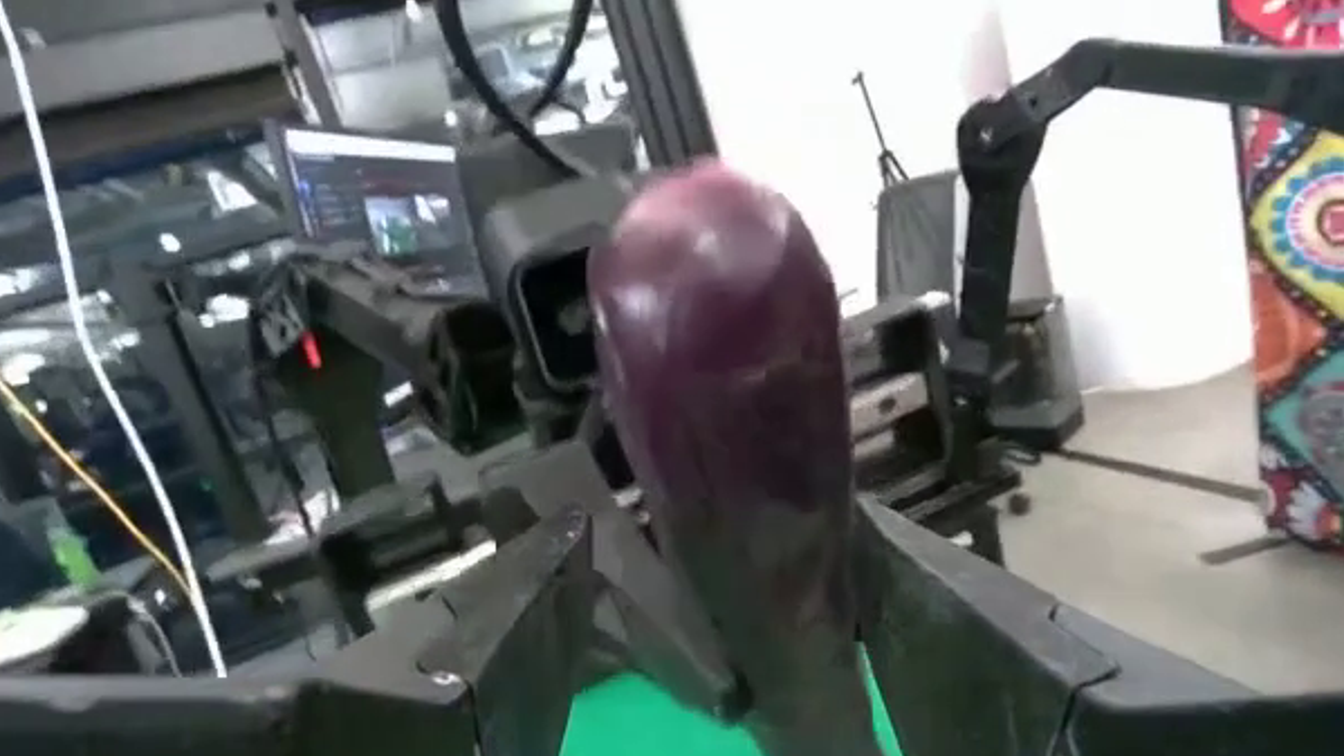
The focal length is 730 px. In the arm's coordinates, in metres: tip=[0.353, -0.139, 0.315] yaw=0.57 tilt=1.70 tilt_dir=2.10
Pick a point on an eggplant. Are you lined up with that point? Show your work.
Eggplant: at (723, 353)
Where the gripper would land if lowered straight down: (731, 534)
Gap right in the picture ~ 0.007 m
Gap up in the picture ~ -0.002 m
Picture right, in the arm's axes = (cos(yaw), sin(yaw)) = (cos(0.57), sin(0.57)) = (0.842, 0.540)
Picture up, in the arm's axes = (-sin(yaw), cos(yaw)) = (-0.540, 0.842)
Move = gap right * picture right + gap up * picture up = 0.007 * (0.842, 0.540) + (-0.002) * (-0.540, 0.842) = (0.007, 0.002) m
Goal = tip + move = (0.353, -0.139) + (0.007, 0.002) = (0.360, -0.137) m
Length of the move = sqrt(0.007**2 + 0.002**2) = 0.007 m
Lined up (within 0.02 m)? 0.007 < 0.02, so yes
